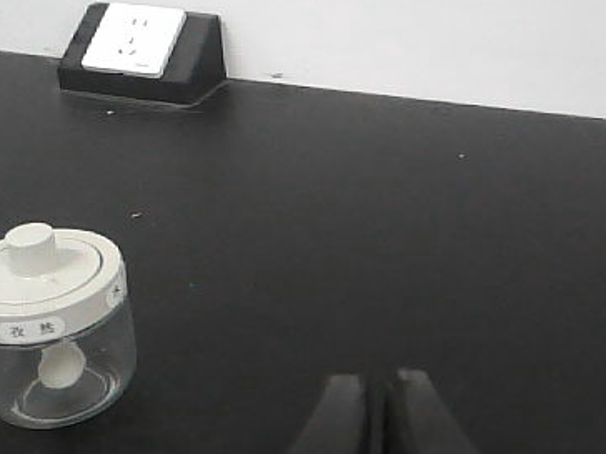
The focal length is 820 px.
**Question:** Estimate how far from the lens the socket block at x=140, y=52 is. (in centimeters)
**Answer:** 84.7 centimeters

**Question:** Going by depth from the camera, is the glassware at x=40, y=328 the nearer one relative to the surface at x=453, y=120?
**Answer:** yes

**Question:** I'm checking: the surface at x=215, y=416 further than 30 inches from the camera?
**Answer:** no

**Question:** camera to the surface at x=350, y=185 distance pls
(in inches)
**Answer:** 26.6 inches

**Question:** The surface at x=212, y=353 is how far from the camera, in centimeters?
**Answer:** 49.0 centimeters

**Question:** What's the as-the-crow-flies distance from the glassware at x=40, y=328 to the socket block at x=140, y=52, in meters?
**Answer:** 0.505 meters

